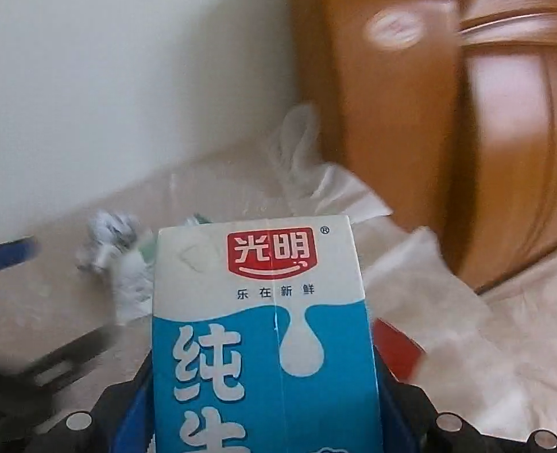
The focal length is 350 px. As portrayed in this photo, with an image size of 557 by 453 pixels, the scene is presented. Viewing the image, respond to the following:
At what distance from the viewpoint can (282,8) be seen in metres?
0.311

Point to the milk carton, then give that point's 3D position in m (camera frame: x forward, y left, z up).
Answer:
[269, 391], at (0.089, 0.002, -0.045)

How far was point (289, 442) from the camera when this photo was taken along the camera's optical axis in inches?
3.21

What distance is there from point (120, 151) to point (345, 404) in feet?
1.182

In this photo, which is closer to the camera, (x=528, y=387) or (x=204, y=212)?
(x=204, y=212)

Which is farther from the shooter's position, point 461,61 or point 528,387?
point 528,387

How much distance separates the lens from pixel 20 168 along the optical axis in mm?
323

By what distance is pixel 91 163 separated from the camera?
1.168 feet

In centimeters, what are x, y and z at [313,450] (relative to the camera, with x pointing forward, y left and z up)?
(8.0, -1.0, -5.9)

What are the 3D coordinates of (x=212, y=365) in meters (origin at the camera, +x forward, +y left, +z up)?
(0.093, 0.019, -0.039)

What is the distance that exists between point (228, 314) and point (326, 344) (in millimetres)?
30

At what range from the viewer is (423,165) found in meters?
0.352

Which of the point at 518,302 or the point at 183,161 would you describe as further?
the point at 518,302

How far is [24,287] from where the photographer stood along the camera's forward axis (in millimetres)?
317

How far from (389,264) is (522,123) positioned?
0.865 feet

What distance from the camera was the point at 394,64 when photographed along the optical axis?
276 mm

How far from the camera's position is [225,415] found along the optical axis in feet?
0.280
